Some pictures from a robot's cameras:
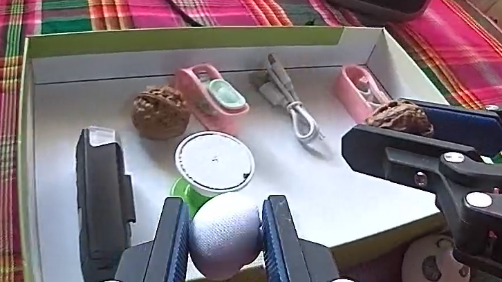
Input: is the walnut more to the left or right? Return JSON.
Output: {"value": "left"}
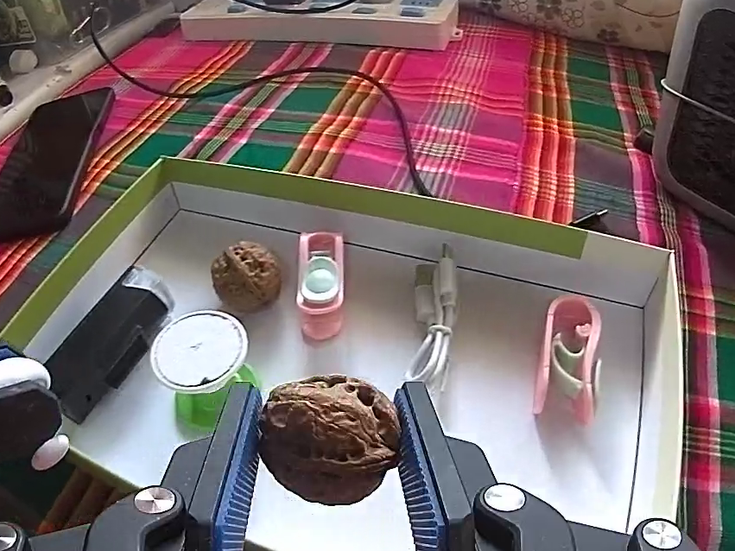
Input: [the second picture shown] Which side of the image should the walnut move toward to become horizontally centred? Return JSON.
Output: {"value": "right"}
